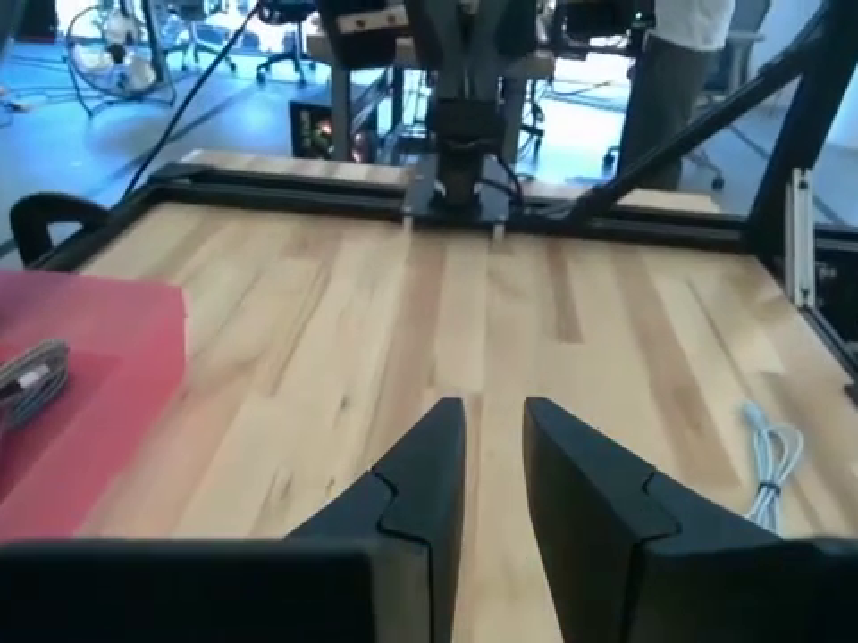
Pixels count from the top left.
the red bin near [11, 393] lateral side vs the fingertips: left
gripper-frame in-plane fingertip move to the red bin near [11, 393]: 28.5 centimetres to the left and 10.9 centimetres down
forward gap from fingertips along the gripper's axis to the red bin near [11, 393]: 23.0 centimetres
